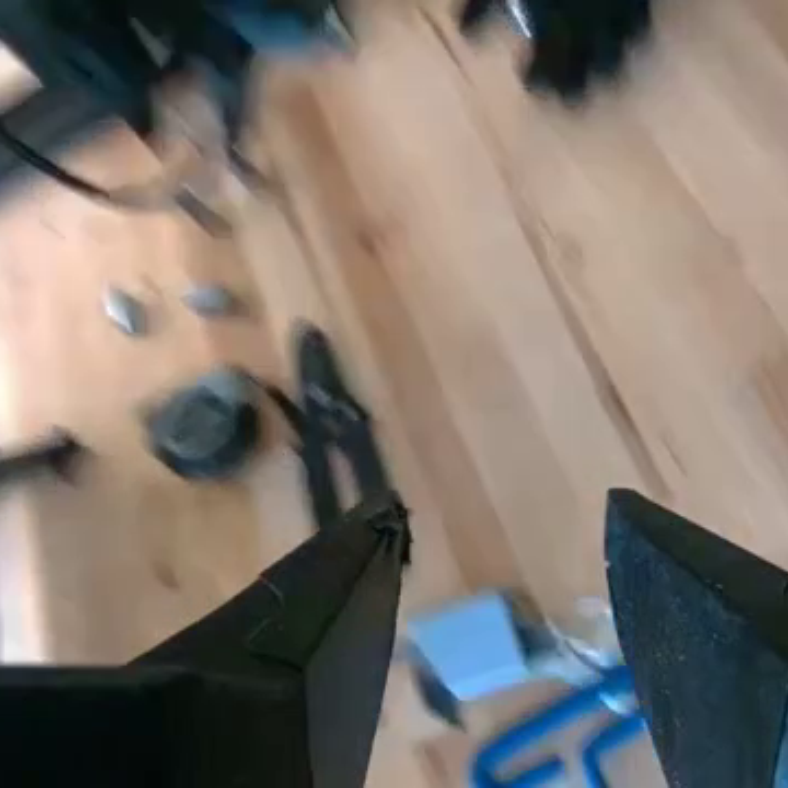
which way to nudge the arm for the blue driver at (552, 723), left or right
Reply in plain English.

Right for the blue driver at (552, 723).

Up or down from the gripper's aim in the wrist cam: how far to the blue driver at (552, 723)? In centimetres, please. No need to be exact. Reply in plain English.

Should be 21 cm down.

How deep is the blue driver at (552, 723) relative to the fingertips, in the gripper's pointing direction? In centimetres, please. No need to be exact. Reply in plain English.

It's 17 cm.

